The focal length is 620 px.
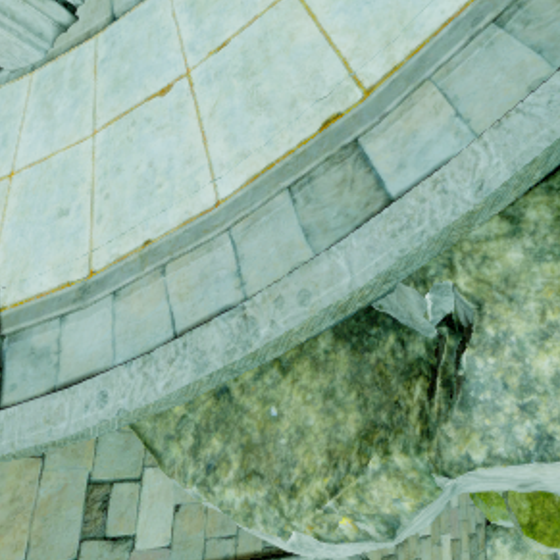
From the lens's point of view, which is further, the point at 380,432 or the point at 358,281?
the point at 380,432

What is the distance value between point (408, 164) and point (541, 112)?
660 mm

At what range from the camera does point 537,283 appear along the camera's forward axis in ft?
9.64

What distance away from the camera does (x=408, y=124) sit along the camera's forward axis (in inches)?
113

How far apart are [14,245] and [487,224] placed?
317 cm

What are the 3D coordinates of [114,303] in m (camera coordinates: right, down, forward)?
(-0.92, 0.11, 3.73)

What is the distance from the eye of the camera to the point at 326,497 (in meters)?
3.52

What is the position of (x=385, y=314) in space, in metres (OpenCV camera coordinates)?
(0.66, 0.20, 3.73)

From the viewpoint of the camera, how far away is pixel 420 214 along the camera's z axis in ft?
8.53

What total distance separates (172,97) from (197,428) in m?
2.15

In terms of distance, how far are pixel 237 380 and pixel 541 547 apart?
6067 mm

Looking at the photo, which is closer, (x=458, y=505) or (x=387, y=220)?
(x=387, y=220)

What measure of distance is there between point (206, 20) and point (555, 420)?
126 inches

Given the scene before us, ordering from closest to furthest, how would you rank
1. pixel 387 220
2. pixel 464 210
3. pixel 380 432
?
pixel 464 210 → pixel 387 220 → pixel 380 432

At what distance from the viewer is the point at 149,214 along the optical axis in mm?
3776

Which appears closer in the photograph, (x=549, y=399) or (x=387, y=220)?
(x=387, y=220)

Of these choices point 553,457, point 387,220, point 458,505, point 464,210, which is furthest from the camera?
point 458,505

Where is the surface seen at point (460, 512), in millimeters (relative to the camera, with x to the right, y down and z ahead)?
(3047, 3794, 10381)

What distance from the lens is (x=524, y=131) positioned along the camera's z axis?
241 centimetres

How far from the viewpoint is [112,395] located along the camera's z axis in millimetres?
3385

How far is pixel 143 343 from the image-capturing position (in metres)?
3.50

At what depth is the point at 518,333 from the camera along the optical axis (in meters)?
2.98

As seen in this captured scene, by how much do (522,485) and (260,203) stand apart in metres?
2.32
